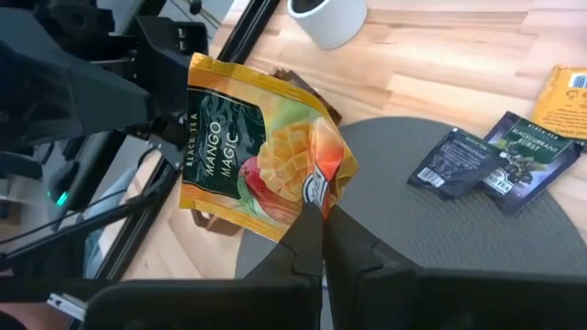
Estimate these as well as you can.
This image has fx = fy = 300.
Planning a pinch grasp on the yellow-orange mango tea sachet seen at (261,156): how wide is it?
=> 6 centimeters
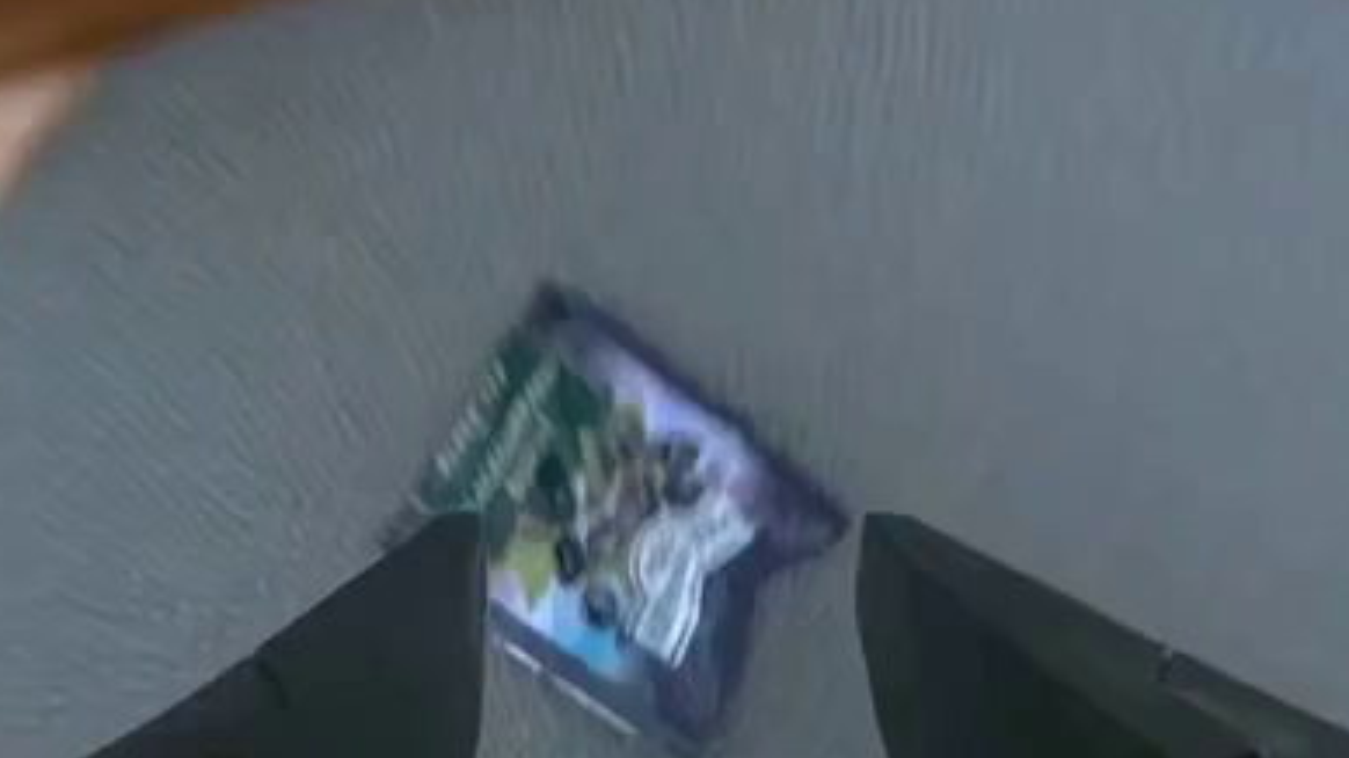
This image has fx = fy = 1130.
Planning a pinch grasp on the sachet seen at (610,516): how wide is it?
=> 7 centimeters
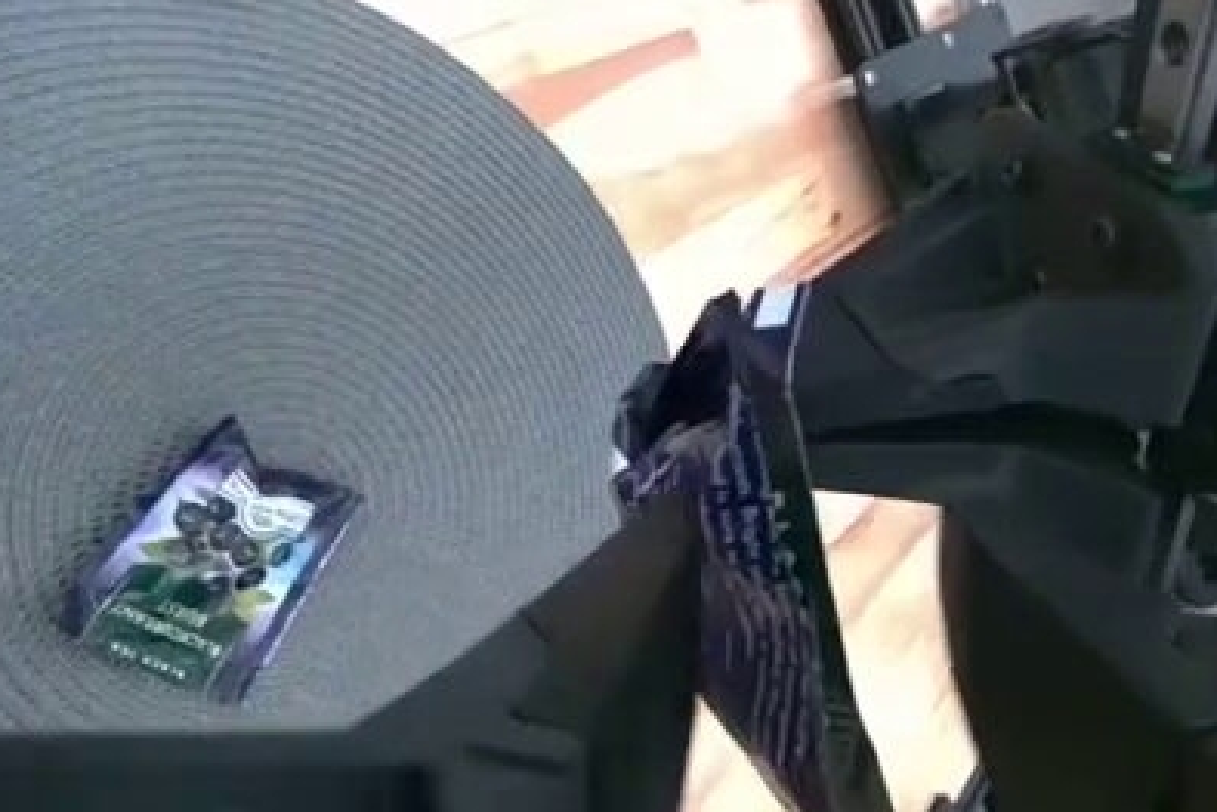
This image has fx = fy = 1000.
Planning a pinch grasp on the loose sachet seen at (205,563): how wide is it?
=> 6 centimeters
